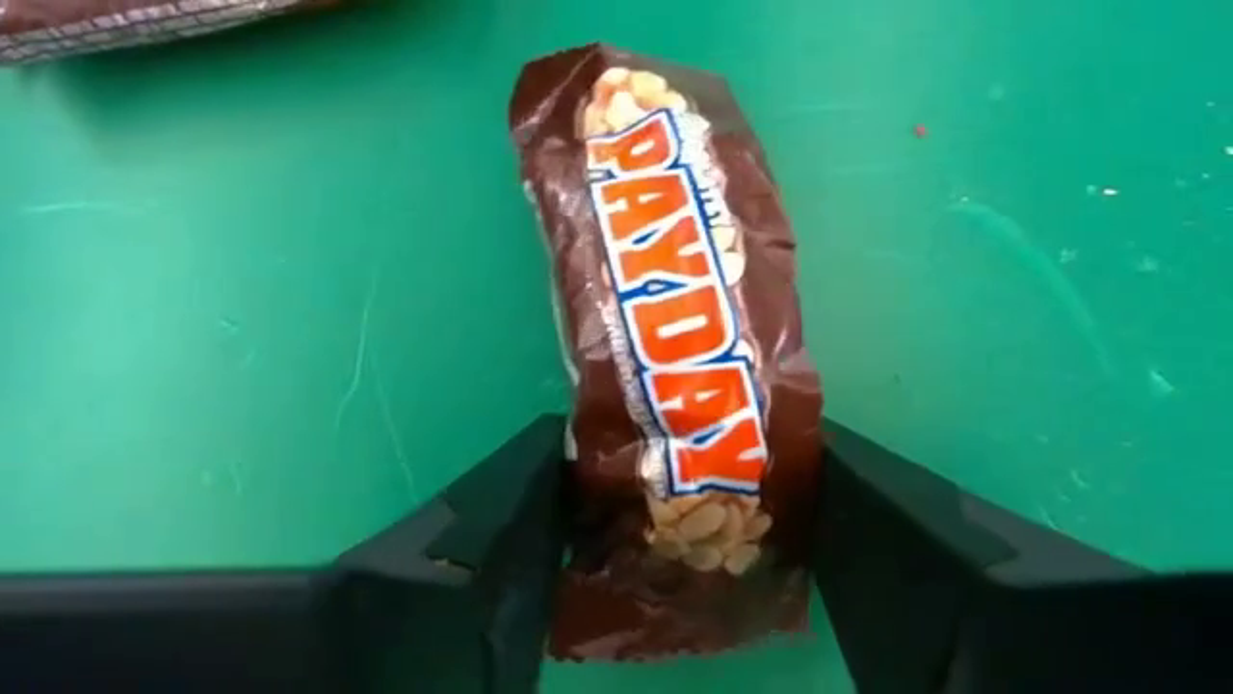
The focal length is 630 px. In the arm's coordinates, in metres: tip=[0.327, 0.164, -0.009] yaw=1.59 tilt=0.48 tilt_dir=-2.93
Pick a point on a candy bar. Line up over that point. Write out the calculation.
Candy bar: pixel (671, 347)
Spot straight below the gripper: (674, 451)
Gap right in the image ≈ -0.001 m
Gap up in the image ≈ 0.015 m
Image right, in the arm's axes = (cos(yaw), sin(yaw)) = (cos(1.59), sin(1.59)) = (-0.019, 1.000)
Image up, in the arm's axes = (-sin(yaw), cos(yaw)) = (-1.000, -0.019)
Move = gap right × image right + gap up × image up = -0.001 × (-0.019, 1.000) + 0.015 × (-1.000, -0.019) = (-0.015, -0.001) m
Goal = tip + move = (0.327, 0.164) + (-0.015, -0.001) = (0.312, 0.163) m
Length of the move = √((-0.015)² + (-0.001)²) = 0.015 m
Already lined up (within 0.02 m)? 0.015 < 0.02, so yes
